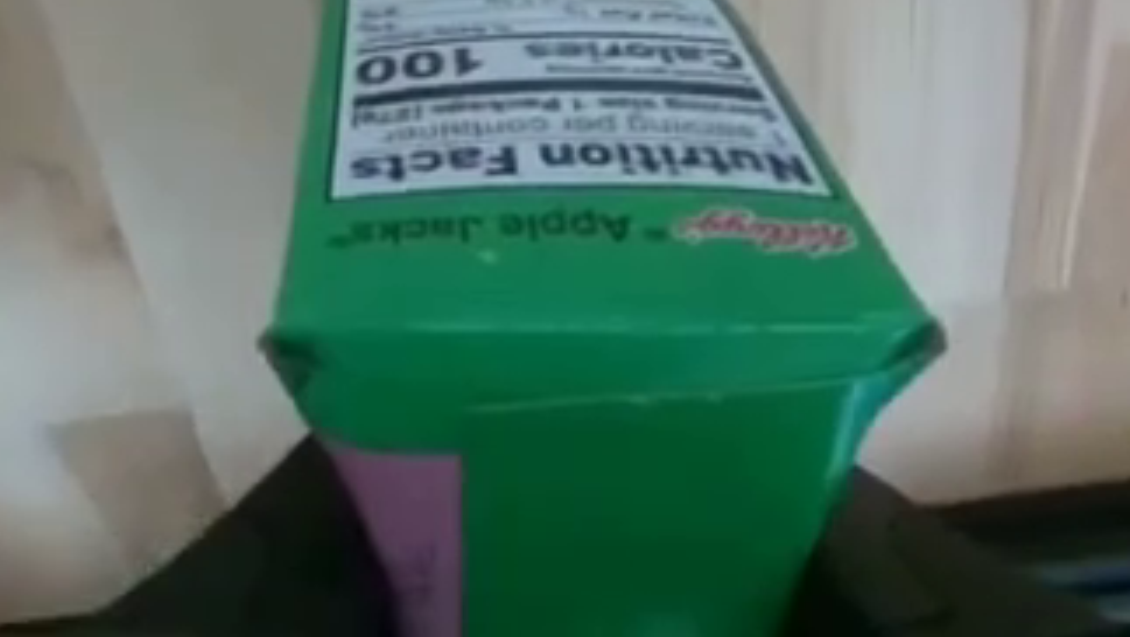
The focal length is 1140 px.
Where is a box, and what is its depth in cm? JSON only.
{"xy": [603, 327], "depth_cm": 6.9}
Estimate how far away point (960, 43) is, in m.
0.192
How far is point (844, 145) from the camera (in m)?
0.203
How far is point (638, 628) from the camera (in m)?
0.077
